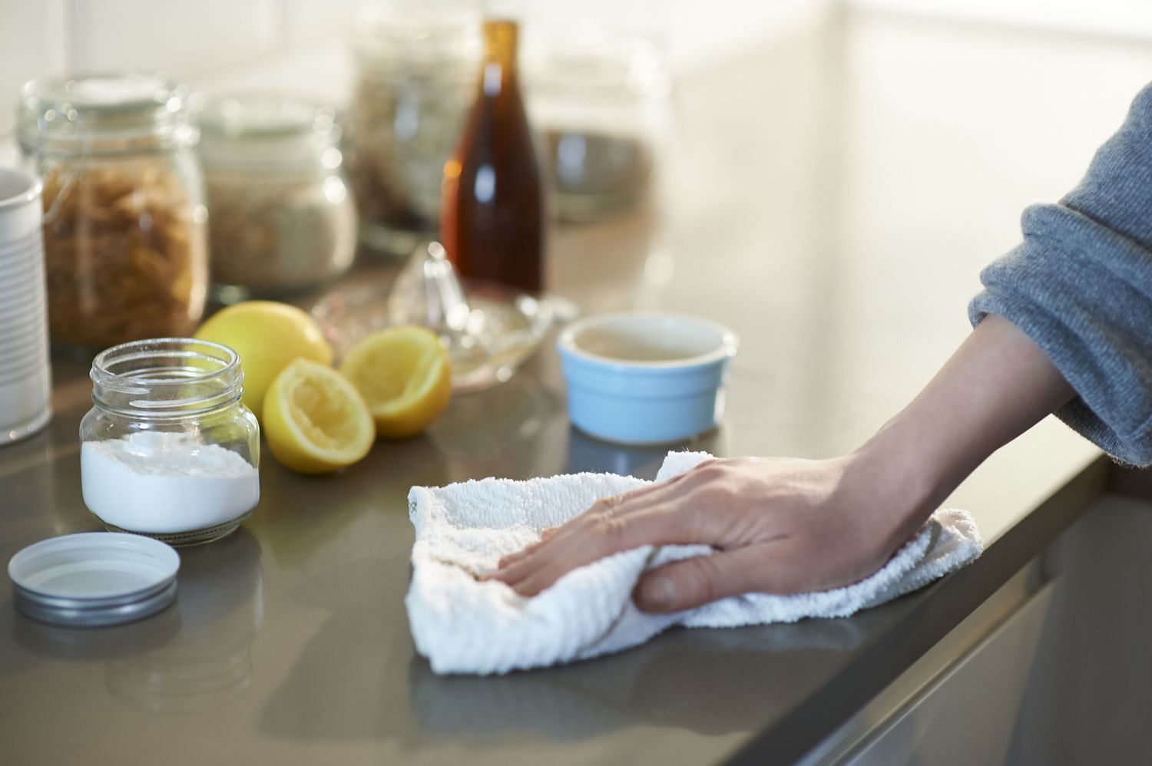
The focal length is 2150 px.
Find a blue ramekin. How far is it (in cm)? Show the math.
Pixel: (649, 377)
Edges: (566, 377), (727, 372)
Size in the image = √((727 − 566)² + (377 − 372)²) = 161 px
Real size ≈ 8.5 cm
Distance from the camera = focal length × real size ÷ size in the image = 2150 × 8.5 ÷ 161 = 113.5 cm
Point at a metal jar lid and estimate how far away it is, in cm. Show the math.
Pixel: (94, 579)
Edges: (11, 583), (175, 574)
Size in the image = √((175 − 11)² + (583 − 574)²) = 164 px
Real size ≈ 7.2 cm
Distance from the camera = focal length × real size ÷ size in the image = 2150 × 7.2 ÷ 164 = 94.4 cm
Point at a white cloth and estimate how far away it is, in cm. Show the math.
Pixel: (598, 586)
Edges: (414, 577), (981, 549)
Size in the image = √((981 − 414)² + (577 − 549)²) = 568 px
Real size ≈ 24.8 cm
Distance from the camera = focal length × real size ÷ size in the image = 2150 × 24.8 ÷ 568 = 93.9 cm
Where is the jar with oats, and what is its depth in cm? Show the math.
Pixel: (117, 206)
Edges: (98, 75), (137, 338)
Size in the image = √((137 − 98)² + (338 − 75)²) = 266 px
Real size ≈ 14.6 cm
Distance from the camera = focal length × real size ÷ size in the image = 2150 × 14.6 ÷ 266 = 118.0 cm
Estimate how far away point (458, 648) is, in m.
0.896
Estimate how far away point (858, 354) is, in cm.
128.0
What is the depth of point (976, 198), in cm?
164.0
